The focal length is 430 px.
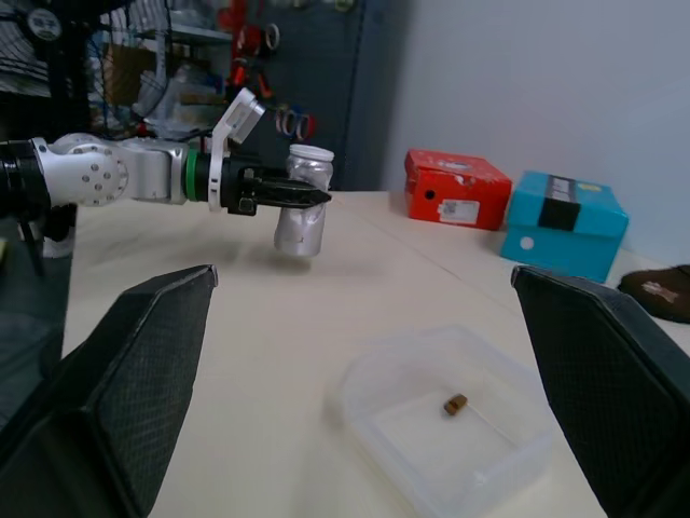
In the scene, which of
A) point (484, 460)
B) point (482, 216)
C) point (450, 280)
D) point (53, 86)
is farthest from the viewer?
point (53, 86)

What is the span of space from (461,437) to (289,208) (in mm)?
266

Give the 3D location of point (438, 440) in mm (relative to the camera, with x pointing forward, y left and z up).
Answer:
(273, -61, -117)

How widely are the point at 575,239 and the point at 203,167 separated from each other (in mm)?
503

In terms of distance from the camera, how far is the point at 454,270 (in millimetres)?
567

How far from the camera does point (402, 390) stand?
1.043 ft

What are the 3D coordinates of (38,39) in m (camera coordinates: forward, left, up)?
(1.020, 0.737, 0.528)

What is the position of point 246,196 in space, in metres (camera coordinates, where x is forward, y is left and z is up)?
(0.416, 0.094, 0.059)

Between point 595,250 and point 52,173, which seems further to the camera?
point 595,250

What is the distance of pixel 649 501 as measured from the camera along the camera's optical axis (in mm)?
60

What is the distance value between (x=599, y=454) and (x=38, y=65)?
1385mm

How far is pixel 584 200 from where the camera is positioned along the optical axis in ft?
2.001

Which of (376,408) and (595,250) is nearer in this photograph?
(376,408)

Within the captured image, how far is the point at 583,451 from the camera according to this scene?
7.3cm

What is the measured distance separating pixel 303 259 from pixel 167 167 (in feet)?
0.627

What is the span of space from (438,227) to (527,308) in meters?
0.656

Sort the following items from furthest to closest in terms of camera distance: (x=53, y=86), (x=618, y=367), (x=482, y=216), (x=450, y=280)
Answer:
(x=53, y=86) → (x=482, y=216) → (x=450, y=280) → (x=618, y=367)

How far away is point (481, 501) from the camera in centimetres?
23.0

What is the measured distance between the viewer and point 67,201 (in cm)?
36.9

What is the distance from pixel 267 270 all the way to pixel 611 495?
44.1 cm

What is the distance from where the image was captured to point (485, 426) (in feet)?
0.957

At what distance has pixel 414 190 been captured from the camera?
2.436 ft

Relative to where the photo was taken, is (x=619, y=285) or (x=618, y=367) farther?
(x=619, y=285)
